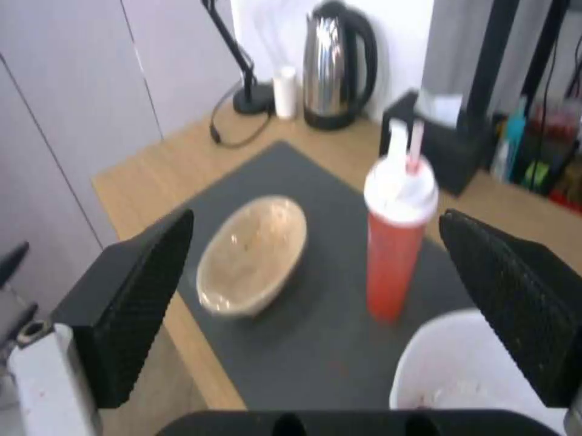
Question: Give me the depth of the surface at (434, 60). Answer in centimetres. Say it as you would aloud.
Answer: seventy-one centimetres

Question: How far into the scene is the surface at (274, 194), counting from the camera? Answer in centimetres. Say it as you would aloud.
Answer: sixty-eight centimetres

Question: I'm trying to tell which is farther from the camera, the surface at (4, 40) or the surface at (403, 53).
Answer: the surface at (4, 40)

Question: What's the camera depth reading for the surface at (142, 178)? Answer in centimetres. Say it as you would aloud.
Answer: seventy-six centimetres

